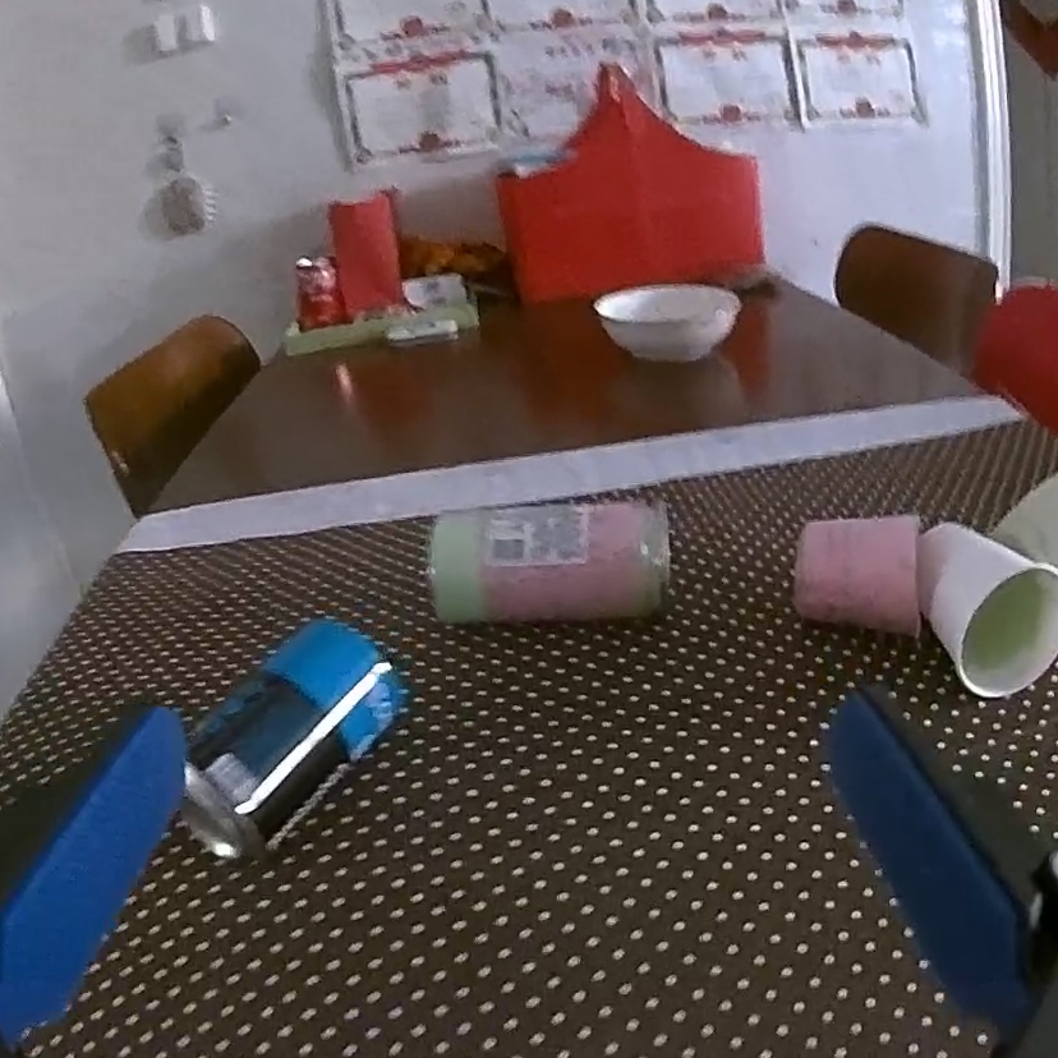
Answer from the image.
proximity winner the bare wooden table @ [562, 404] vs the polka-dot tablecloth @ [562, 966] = polka-dot tablecloth
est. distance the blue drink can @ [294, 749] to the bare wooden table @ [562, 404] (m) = 0.55
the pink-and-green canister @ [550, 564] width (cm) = 7
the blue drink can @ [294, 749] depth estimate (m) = 0.33
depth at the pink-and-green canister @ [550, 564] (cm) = 44
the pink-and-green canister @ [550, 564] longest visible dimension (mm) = 138
